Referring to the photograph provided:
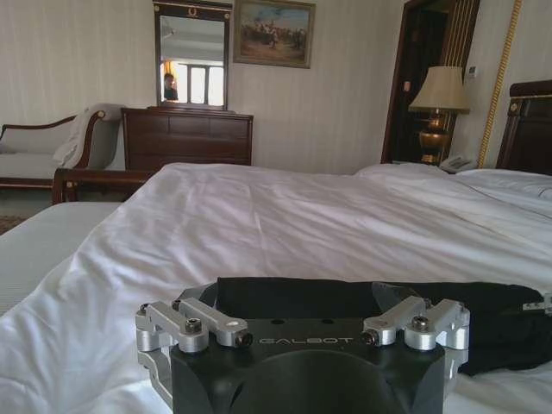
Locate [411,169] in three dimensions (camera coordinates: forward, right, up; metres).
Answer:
(1.751, 0.691, 0.219)

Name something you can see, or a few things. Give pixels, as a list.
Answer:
- shirt (345, 297)

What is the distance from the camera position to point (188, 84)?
11.149 ft

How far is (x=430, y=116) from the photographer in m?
2.676

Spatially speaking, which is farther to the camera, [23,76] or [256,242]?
[23,76]

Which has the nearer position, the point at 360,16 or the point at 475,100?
the point at 475,100

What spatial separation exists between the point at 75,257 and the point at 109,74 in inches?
126.90

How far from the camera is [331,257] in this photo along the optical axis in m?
0.759

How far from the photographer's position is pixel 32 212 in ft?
9.017

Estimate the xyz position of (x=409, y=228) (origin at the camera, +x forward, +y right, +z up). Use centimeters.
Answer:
(93.0, 36.0, -4.7)

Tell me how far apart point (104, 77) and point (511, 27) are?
338.1 centimetres

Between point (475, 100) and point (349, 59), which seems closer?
point (475, 100)

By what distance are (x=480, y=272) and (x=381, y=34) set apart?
140.39 inches

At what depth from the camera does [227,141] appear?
3.184 metres

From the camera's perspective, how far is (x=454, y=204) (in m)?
1.200

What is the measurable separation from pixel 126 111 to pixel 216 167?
1.781 metres

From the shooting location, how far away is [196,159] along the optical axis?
10.427 feet

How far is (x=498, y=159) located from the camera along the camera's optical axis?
2236 mm
